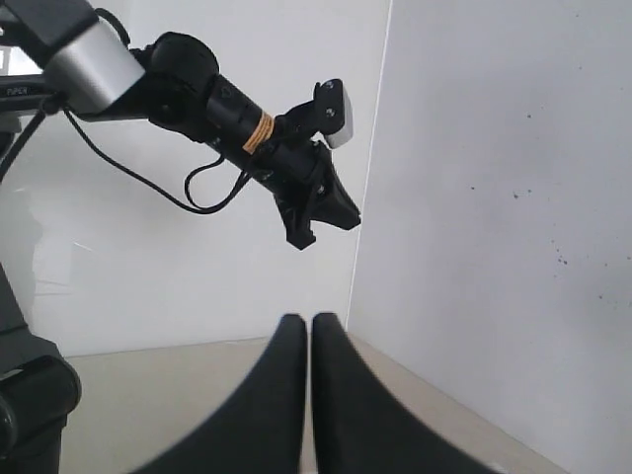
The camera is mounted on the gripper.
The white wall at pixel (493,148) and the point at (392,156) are 27.6 centimeters apart.
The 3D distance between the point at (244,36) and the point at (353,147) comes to 36.4 centimeters.
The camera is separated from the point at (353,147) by 119.1 centimeters.
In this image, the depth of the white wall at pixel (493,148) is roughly 92.4 centimeters.
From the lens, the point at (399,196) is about 112.6 centimeters away.
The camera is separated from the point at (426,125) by 106.9 centimeters.
